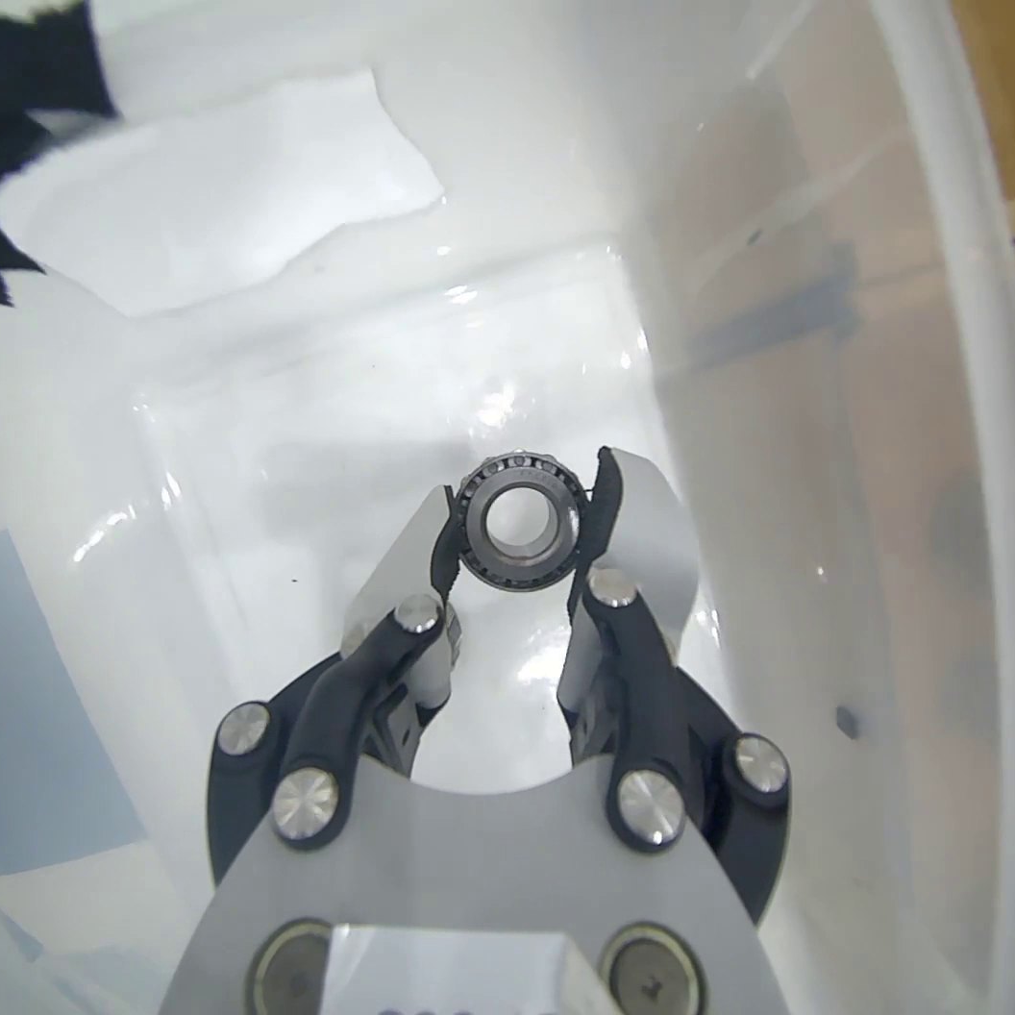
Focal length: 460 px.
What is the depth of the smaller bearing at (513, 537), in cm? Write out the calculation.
Physical span: about 3.5 cm
Endpoints: (503, 588), (532, 453)
Apparent span = sqrt((532 - 503)^2 + (588 - 453)^2) = 138 px
Depth = focal length * physical span / apparent span = 460 * 3.5 / 138 = 11.7 cm
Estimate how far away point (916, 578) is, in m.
0.086
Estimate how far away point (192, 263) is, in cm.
9.5
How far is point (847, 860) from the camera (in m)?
0.134
